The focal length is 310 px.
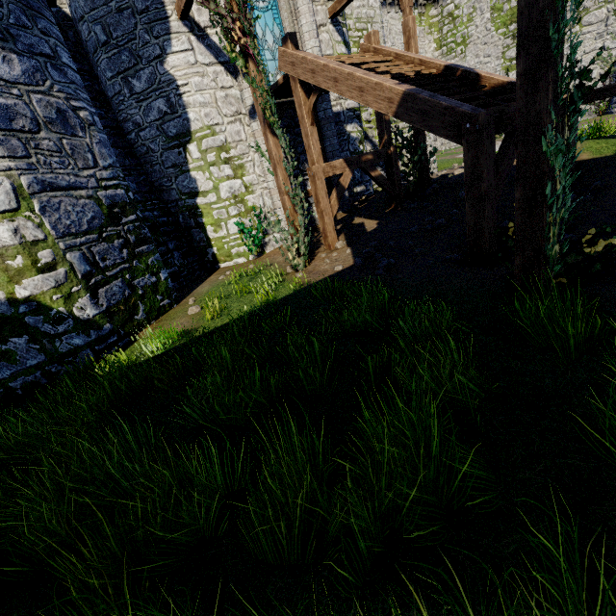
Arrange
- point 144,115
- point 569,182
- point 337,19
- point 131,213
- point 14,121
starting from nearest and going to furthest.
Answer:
point 569,182 < point 14,121 < point 131,213 < point 144,115 < point 337,19

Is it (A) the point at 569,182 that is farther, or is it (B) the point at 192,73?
(B) the point at 192,73

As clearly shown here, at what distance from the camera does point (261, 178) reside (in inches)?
458

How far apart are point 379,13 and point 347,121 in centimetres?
906

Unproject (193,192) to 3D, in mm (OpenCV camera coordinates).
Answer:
(-4149, -4219, 11203)

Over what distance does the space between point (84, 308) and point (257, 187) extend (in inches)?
296

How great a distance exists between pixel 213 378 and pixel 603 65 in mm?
32819

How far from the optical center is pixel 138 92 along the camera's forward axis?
33.3 ft

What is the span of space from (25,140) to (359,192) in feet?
38.2

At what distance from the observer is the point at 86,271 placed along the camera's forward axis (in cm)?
638

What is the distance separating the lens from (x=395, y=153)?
10.5 m

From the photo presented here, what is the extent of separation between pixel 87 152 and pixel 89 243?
6.86 ft

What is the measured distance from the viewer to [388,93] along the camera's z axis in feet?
20.4

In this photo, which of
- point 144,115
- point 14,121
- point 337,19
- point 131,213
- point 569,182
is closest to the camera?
point 569,182

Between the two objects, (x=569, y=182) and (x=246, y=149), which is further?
(x=246, y=149)

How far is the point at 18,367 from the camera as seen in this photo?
581cm

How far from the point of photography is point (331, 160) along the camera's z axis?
12586 millimetres

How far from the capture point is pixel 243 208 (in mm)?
11500

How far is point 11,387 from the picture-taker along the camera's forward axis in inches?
229

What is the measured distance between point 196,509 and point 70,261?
5851mm

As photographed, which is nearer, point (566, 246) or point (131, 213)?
point (566, 246)

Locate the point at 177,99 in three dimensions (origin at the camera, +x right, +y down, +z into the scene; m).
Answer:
(-4.23, -6.76, 9.99)

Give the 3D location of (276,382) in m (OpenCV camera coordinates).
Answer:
(-0.40, 0.95, 3.94)
